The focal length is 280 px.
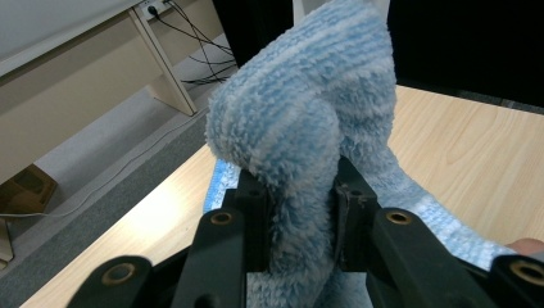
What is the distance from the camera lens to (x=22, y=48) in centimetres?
106.8

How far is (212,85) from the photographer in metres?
1.953

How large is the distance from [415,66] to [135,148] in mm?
1539

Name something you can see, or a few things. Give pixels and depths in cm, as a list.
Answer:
- cloth (302, 122): 8.3 cm

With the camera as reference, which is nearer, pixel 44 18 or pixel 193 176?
pixel 193 176

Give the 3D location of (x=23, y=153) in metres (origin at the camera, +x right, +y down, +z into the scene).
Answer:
(-1.078, -0.006, 1.199)

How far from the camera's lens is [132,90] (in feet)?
4.700

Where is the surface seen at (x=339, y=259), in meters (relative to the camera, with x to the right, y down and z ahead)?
(0.021, 0.033, 0.087)

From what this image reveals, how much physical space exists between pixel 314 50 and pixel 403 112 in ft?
1.271

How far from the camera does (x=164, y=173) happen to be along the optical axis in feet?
4.747

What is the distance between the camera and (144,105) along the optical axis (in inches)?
79.49

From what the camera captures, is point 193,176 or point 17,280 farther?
point 17,280

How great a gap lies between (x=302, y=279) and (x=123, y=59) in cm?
154.3

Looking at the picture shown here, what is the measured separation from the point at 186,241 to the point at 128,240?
96 mm

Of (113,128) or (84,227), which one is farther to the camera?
(113,128)

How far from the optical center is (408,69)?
1110 millimetres

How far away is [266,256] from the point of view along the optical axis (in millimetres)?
83

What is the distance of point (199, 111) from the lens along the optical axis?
176.7cm
